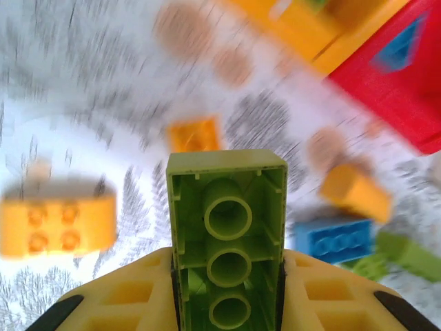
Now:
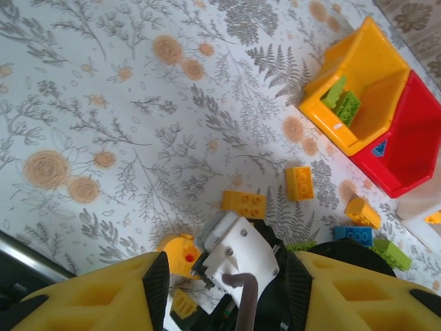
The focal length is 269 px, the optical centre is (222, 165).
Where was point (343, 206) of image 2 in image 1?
[317, 181]
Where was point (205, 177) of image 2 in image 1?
out of view
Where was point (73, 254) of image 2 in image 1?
out of view
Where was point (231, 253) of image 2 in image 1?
out of view
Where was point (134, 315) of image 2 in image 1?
on the gripper
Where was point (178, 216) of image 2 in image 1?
out of view
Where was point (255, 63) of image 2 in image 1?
out of view
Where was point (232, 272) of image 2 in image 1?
out of view
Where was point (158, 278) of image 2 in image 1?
on the gripper
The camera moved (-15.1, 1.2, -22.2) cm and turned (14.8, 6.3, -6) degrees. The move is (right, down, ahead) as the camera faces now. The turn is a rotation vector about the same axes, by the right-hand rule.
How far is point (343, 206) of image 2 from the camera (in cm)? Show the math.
Match in image 1: (317, 181)
Lens distortion: small
Without the rotation = (317, 181) rotated by (-14.8, -6.3, 6) degrees = (283, 260)
Parallax in x = 283 - 343 = -60 px
Pixels from centre = 283 - 222 = 61 px
Depth = (focal length × move right - pixels from centre × move ahead) / parallax = (269 × (-15.1) - 61 × (-22.2)) / (-60) = (-4061.9 - (-1354.2)) / (-60) = -2707.7 / (-60) = 45.1 cm
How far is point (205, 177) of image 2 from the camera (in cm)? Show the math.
Match in image 1: out of view, so can't triangulate
Depth ≈ 34.7 cm
